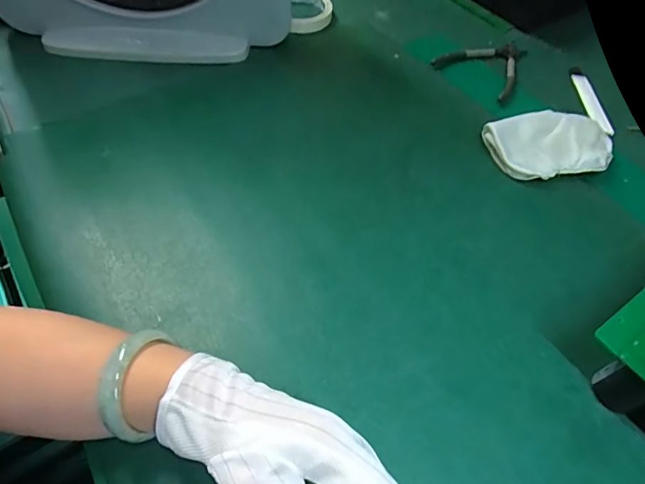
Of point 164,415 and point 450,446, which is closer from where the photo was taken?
point 164,415

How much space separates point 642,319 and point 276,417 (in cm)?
27.3

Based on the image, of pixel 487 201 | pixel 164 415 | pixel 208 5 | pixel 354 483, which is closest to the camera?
pixel 354 483

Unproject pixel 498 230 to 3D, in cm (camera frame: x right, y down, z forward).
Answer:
(17.1, -1.1, 43.0)

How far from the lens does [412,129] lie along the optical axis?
524 millimetres

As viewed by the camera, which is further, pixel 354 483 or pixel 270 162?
pixel 270 162

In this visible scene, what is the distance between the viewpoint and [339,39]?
625 mm

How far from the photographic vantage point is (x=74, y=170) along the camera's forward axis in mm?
439

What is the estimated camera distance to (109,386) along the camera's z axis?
0.862 feet

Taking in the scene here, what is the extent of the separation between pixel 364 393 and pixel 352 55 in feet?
1.511

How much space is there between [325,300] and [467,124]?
0.938ft

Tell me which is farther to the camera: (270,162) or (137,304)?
(270,162)

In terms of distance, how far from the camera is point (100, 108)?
48.4cm

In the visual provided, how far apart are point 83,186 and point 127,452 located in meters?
0.262

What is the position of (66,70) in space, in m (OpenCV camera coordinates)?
(-0.310, -0.207, 0.536)

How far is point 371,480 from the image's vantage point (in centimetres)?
22.8

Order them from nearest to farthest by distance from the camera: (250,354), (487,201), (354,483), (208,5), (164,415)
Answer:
(354,483) < (164,415) < (250,354) < (487,201) < (208,5)

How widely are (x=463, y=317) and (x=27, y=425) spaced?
0.327 meters

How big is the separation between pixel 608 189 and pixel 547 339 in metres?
0.205

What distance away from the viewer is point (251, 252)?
0.406m

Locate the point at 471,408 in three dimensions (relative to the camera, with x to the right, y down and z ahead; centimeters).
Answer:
(11.3, 12.6, 33.5)

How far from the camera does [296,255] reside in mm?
410

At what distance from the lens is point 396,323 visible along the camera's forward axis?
373mm
